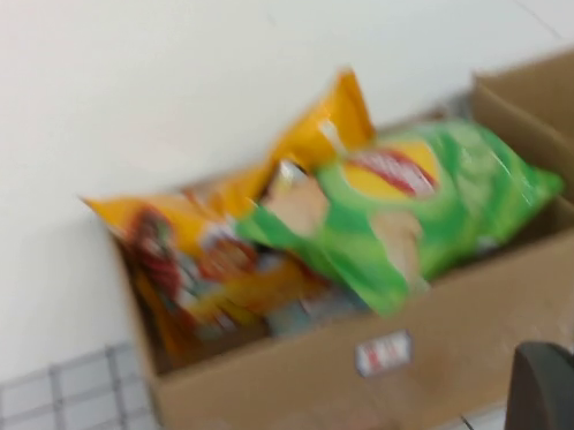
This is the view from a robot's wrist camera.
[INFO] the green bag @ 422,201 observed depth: 440 mm.
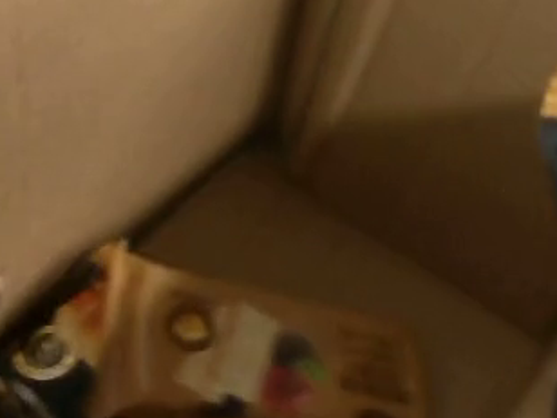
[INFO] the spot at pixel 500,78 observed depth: 416 mm.
